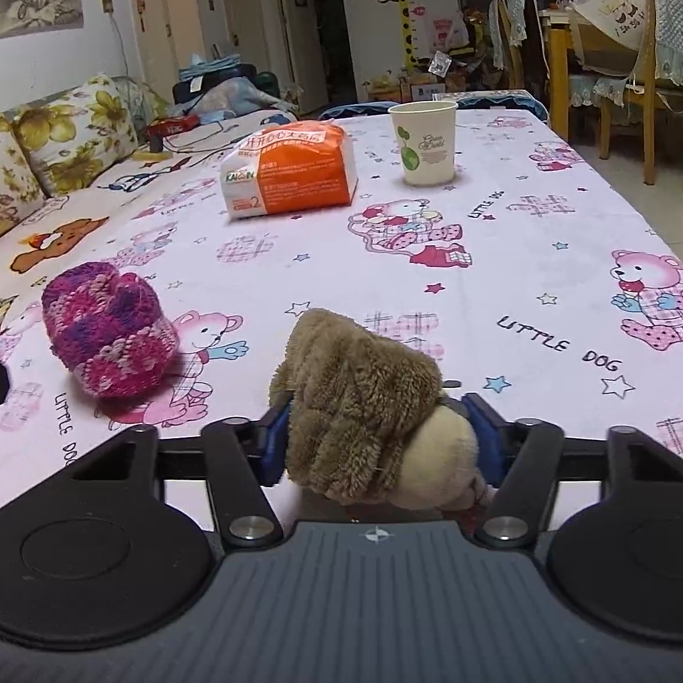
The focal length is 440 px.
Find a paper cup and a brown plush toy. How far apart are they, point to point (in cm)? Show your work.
Paper cup: pixel (423, 125), depth ≈ 38.1 cm
Brown plush toy: pixel (374, 433), depth ≈ 10.5 cm
Difference in the image plane ≈ 19.7 cm
Depth difference = 38.1 − 10.5 = 27.6 cm
Total distance = √(difference in the image plane² + depth difference²) = √(19.7² + 27.6²) = 33.9 cm
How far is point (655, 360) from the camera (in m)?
0.175
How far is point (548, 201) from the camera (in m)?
0.352
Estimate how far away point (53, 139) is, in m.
1.019
